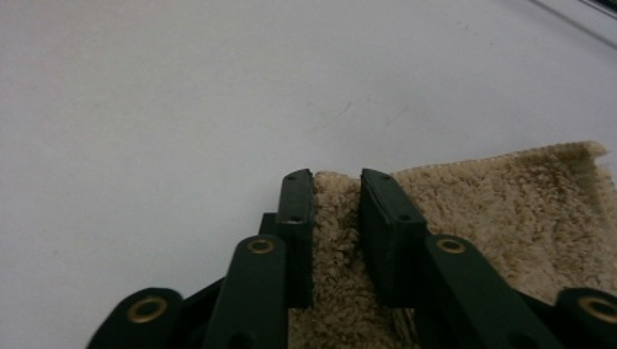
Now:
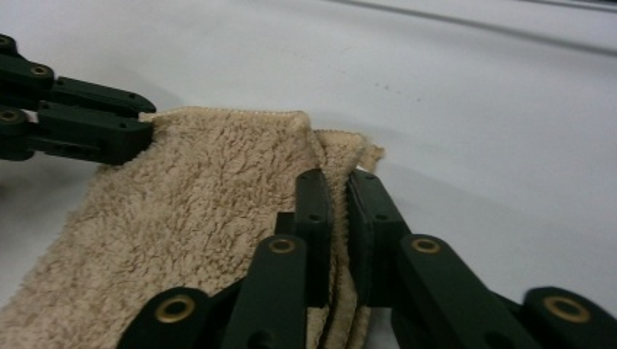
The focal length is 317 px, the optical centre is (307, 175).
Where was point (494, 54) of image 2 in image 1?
[547, 29]
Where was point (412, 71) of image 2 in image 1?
[483, 22]
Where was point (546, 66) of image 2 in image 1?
[582, 49]
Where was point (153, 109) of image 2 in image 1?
moved
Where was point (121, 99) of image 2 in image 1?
moved
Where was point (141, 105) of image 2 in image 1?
moved
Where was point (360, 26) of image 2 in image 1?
out of view
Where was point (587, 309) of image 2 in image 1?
on the gripper
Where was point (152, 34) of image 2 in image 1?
out of view
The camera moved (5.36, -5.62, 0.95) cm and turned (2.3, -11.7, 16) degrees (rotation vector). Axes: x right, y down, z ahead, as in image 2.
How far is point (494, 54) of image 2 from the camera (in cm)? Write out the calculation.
Match in image 1: (547, 29)
Lens distortion: small
Corrected for the turn = (547, 29) rotated by (-2.3, 11.7, -16) degrees = (599, -61)
Disparity in y = -61 - 54 = -115 px
Pixels from centre = -61 - 175 = -236 px
Depth = (focal length * move down - pixels from centre * move ahead) / disparity = (317 * (-5.62) - (-236) * 0.95) / (-115) = (-1781.54 - (-224.2)) / (-115) = -1557.34 / (-115) = 13.5 cm
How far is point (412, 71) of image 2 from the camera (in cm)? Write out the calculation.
Match in image 1: (483, 22)
Lens distortion: small
Corrected for the turn = (483, 22) rotated by (-2.3, 11.7, -16) degrees = (517, -38)
Disparity in y = -38 - 71 = -109 px
Pixels from centre = -38 - 175 = -213 px
Depth = (focal length * move down - pixels from centre * move ahead) / disparity = (317 * (-5.62) - (-213) * 0.95) / (-109) = (-1781.54 - (-202.35)) / (-109) = -1579.19 / (-109) = 14.5 cm
